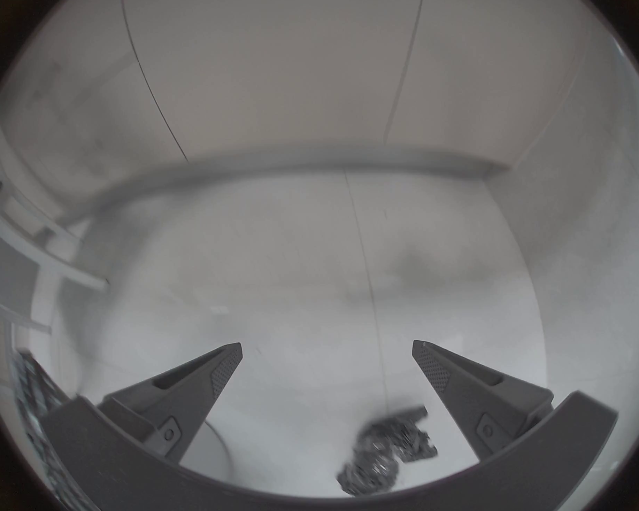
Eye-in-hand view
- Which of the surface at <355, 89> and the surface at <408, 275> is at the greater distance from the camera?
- The surface at <408, 275>
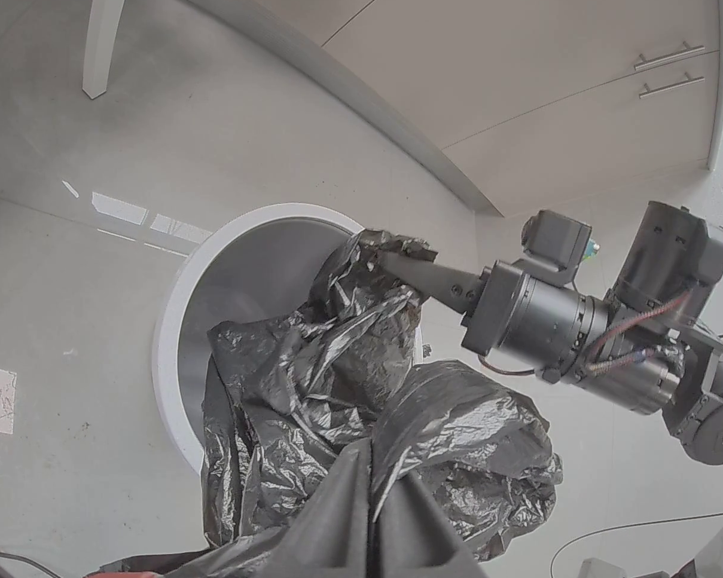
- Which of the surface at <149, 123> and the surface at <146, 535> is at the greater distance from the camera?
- The surface at <149, 123>
